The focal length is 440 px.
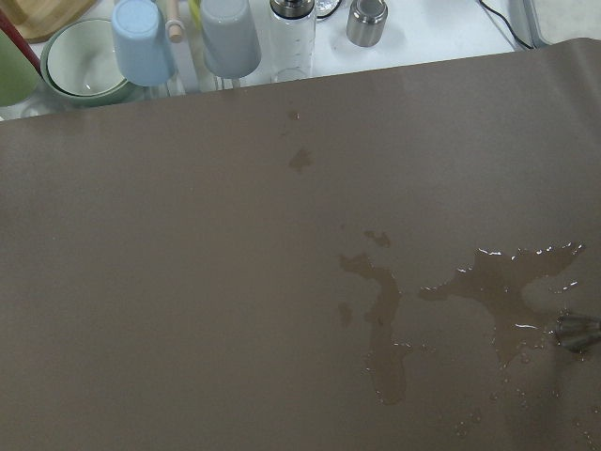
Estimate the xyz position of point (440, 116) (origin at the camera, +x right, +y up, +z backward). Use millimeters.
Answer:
(169, 134, -527)

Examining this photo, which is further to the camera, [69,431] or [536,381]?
[536,381]

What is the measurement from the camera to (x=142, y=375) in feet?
1.387

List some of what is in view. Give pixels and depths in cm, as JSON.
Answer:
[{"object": "pale bowl", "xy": [81, 65], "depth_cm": 62.4}]

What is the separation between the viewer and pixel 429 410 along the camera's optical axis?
1.386ft

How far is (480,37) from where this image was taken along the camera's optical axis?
698 mm

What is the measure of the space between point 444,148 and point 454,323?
0.664ft

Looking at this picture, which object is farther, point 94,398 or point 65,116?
point 65,116

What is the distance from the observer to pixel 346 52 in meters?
0.679

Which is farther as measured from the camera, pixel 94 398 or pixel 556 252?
pixel 556 252

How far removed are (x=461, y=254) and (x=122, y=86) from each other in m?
0.470

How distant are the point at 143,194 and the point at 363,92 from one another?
11.27 inches

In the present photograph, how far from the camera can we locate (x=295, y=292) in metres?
0.454

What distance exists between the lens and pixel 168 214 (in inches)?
18.70

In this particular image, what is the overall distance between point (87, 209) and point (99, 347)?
0.148 metres

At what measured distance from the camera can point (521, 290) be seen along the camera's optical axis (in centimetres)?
46.4

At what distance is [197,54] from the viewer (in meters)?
0.568

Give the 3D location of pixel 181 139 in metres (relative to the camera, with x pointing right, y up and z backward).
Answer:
(-0.137, 0.102, -0.503)
